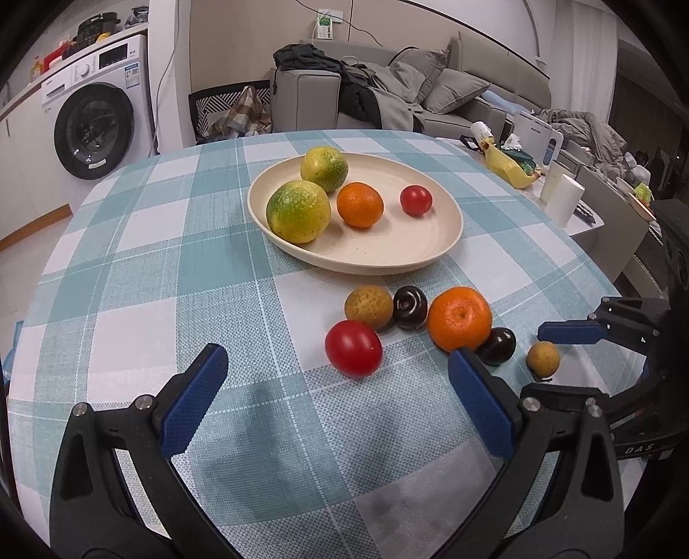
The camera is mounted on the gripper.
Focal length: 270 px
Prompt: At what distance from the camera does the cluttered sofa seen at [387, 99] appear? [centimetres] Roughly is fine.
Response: 101 centimetres

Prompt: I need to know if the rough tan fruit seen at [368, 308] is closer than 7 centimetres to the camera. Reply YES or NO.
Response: NO

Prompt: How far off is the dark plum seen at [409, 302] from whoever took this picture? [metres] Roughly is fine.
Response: 0.15 metres

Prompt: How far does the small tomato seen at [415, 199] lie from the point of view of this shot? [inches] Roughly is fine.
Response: 9 inches

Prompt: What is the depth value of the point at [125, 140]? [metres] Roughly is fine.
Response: 0.77 metres

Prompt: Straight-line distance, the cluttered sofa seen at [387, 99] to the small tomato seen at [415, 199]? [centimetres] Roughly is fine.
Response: 106 centimetres

